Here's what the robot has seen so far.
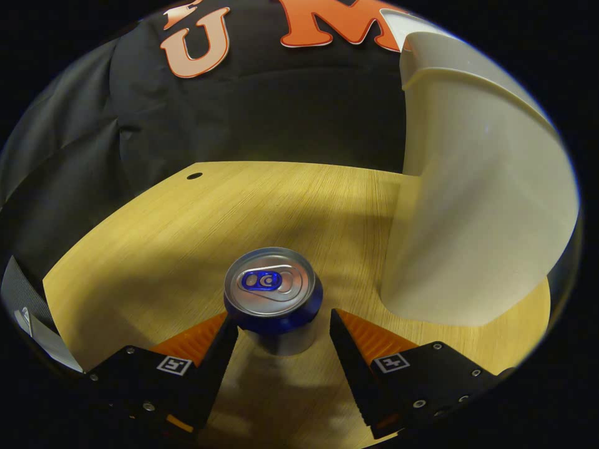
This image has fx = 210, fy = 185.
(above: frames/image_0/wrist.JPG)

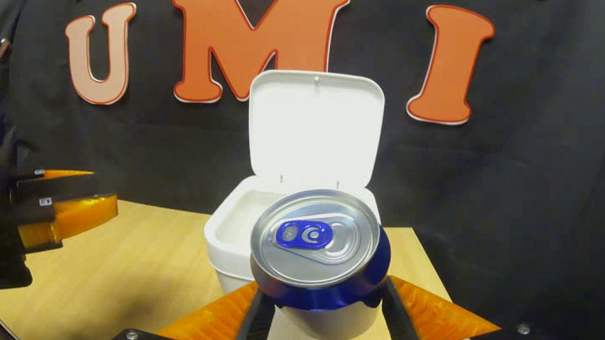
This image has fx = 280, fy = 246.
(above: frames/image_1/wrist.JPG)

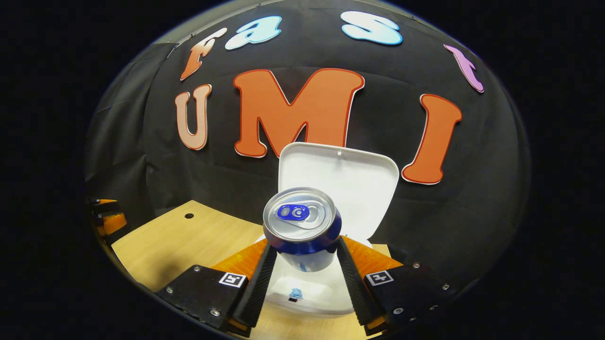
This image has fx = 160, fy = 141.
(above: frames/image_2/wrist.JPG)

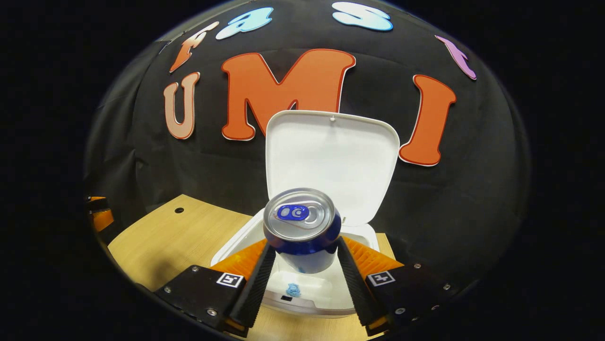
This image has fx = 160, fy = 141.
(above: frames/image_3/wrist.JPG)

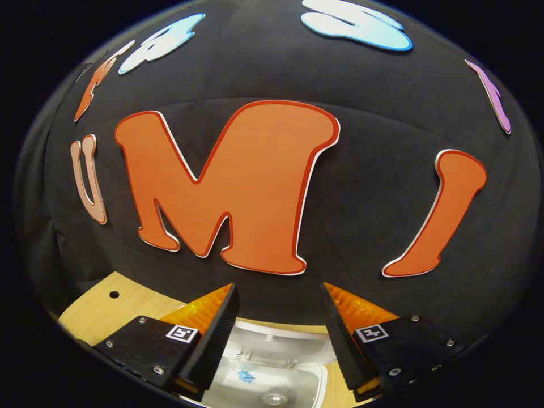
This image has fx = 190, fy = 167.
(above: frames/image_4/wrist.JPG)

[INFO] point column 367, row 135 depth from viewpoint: 6.7 inches
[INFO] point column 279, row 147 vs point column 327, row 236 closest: point column 279, row 147
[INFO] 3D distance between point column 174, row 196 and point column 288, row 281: 9.8 inches
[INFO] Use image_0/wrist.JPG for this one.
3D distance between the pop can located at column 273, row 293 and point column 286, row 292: 0.3 inches
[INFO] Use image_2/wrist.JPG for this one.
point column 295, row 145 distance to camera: 8.5 inches
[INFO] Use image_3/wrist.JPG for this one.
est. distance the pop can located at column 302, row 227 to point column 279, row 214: 0.8 inches
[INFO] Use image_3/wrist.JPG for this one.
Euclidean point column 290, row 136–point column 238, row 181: 14.4 inches
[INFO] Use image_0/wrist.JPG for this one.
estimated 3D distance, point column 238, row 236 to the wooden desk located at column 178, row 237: 4.5 inches
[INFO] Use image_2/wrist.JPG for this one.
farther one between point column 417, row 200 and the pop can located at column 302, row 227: point column 417, row 200
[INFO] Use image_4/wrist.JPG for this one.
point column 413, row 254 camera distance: 9.1 inches
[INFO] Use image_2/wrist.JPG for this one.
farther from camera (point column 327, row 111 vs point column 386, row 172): point column 327, row 111
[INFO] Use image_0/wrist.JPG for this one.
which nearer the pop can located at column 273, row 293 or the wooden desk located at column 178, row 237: the pop can
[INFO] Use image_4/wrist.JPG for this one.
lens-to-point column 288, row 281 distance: 11.9 inches
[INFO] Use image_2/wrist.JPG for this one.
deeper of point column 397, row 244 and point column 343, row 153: point column 397, row 244
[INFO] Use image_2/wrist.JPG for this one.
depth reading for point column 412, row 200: 14.5 inches
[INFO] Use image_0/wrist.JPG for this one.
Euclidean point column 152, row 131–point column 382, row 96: 28.5 inches
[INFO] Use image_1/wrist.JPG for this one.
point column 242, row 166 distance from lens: 24.6 inches
